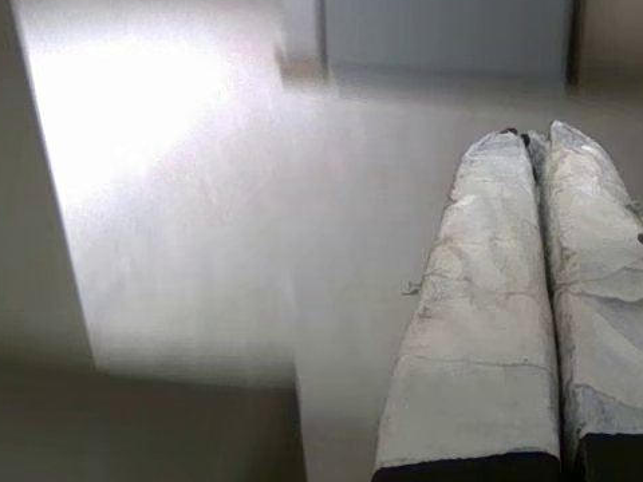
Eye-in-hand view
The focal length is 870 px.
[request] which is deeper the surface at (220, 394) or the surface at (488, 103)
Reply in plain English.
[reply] Comparing how far the surface at (220, 394) and the surface at (488, 103) are from the camera, the farther is the surface at (488, 103).
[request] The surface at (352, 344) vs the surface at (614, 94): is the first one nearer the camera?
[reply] yes
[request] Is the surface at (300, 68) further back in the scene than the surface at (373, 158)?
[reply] yes
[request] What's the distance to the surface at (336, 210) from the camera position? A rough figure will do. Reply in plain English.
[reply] The surface at (336, 210) sits 1.7 metres from the camera.
